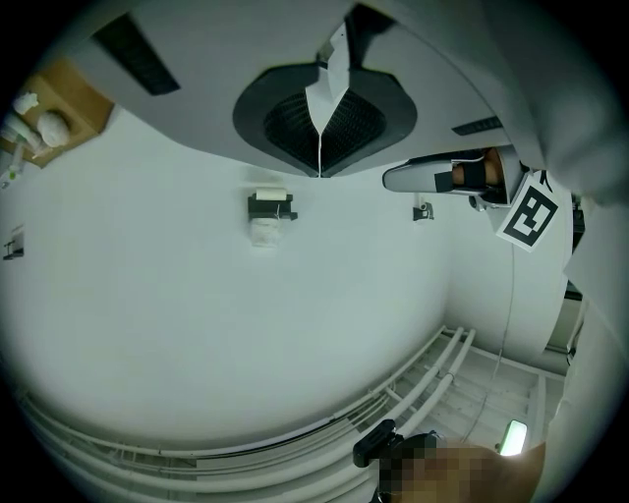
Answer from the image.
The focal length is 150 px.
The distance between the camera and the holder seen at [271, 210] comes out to 18.6in.
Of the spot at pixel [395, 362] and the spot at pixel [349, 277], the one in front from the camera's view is the spot at pixel [349, 277].
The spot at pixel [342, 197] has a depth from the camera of 26.7in.
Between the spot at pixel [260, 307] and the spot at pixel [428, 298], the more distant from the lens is the spot at pixel [428, 298].
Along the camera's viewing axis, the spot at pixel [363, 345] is 34.3in out.
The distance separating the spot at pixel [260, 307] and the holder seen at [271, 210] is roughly 15.0in.
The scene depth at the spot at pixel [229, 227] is 19.1in.
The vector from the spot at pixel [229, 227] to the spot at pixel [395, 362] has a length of 67.3in.
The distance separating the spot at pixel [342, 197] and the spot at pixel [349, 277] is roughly 15.7in.
